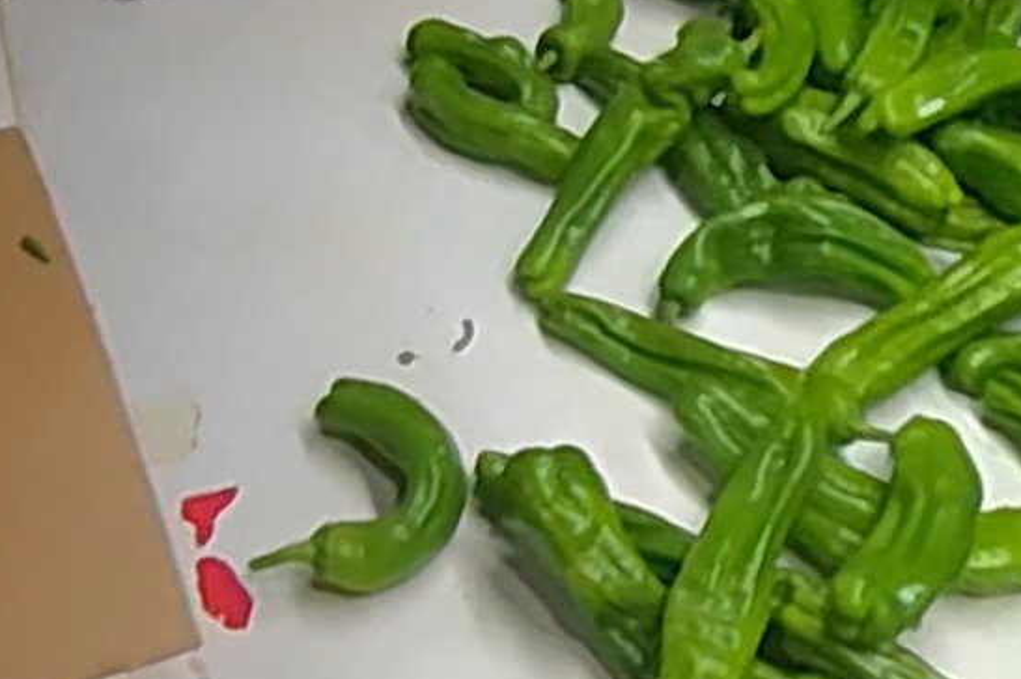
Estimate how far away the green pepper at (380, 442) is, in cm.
69.7
